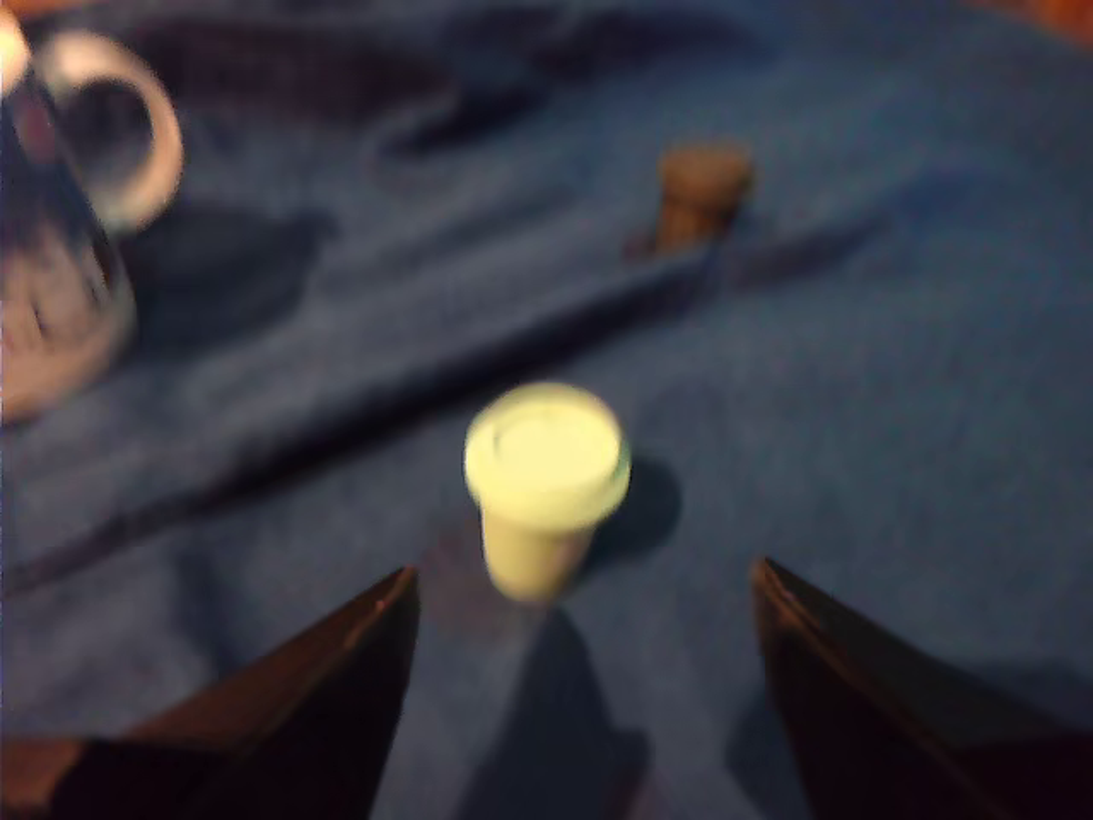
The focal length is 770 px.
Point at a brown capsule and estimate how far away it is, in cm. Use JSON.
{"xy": [702, 190], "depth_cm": 26.7}
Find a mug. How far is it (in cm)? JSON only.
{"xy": [60, 255], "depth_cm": 20.2}
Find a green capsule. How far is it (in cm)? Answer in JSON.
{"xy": [547, 480], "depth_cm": 16.1}
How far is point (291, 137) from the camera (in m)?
0.33
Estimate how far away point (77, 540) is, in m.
0.18
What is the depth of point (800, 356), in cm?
26.0
